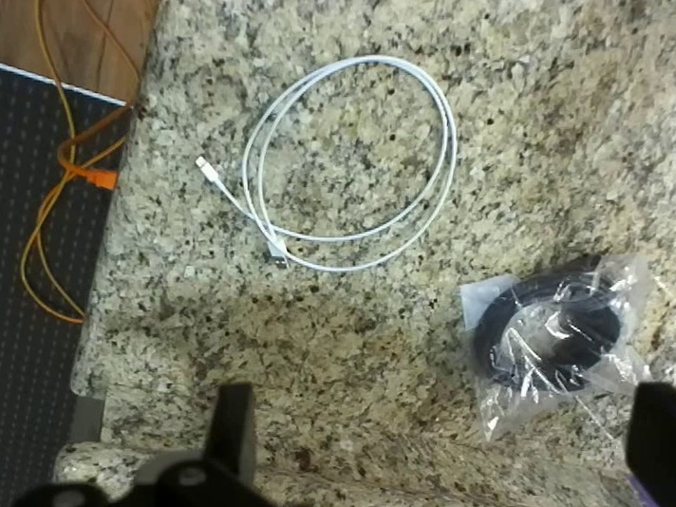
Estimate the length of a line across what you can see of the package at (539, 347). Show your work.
True size ~ 14.6 cm
Opposite edges: (472, 362), (636, 326)
Apparent size = sqrt((636 - 472)**2 + (362 - 326)**2) = 168 px
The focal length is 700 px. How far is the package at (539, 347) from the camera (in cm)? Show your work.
Distance = focal length * true size / apparent size = 700 * 14.6 / 168 = 60.8 cm
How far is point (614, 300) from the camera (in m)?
0.595
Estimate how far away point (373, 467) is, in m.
0.626
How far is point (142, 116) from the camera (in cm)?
47.7
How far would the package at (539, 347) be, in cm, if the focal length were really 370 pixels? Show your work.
Distance = focal length * true size / apparent size = 370 * 14.6 / 168 = 32.2 cm
